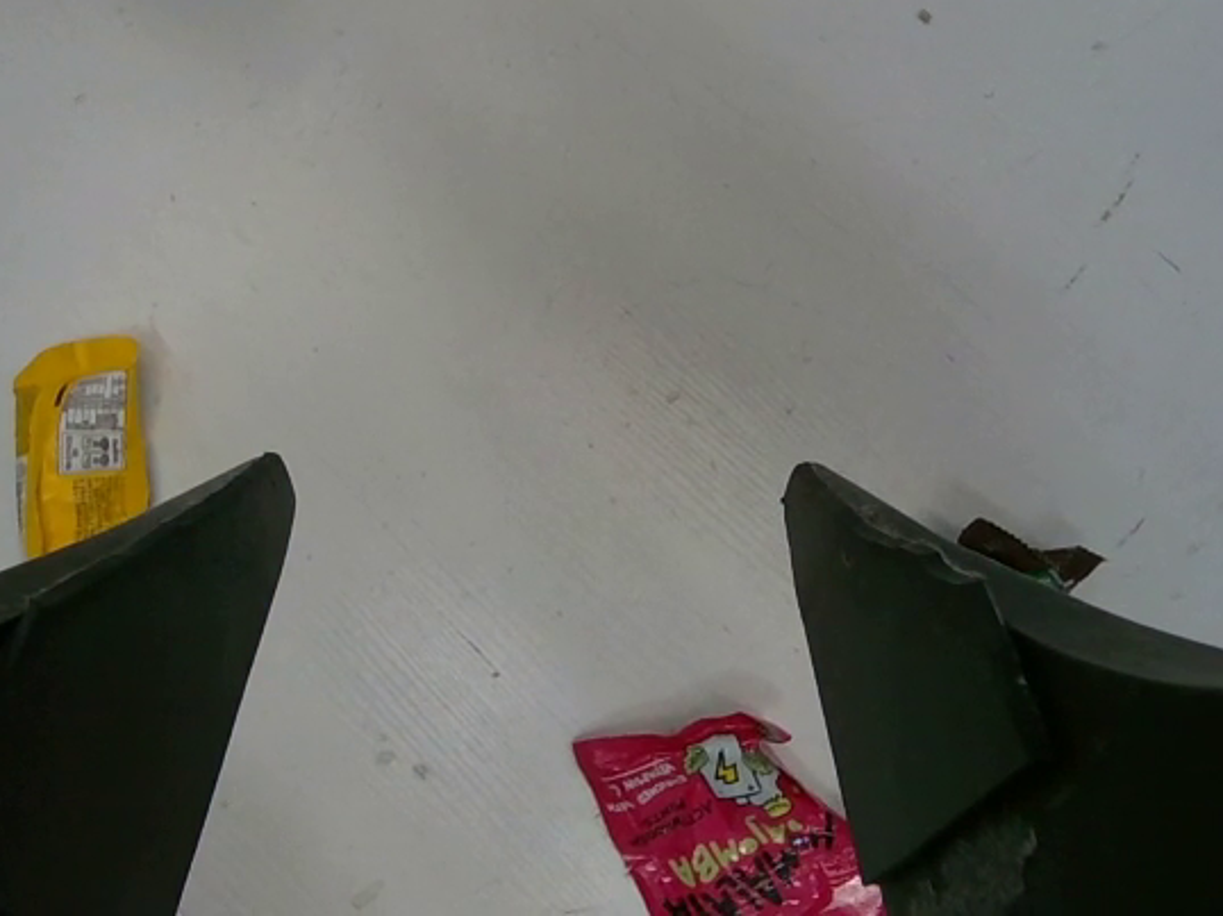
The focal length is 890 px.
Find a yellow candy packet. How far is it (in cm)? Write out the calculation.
Location: (80, 432)
Endpoints: (17, 451), (142, 440)
Apparent size = sqrt((142 - 17)^2 + (451 - 440)^2) = 125 px
Physical size ≈ 4.7 cm
Distance from the camera = focal length * physical size / apparent size = 890 * 4.7 / 125 = 33.5 cm
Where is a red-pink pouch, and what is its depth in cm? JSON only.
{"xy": [717, 835], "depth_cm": 33.4}
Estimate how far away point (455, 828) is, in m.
0.347
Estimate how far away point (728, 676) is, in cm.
34.9
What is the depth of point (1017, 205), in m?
0.367
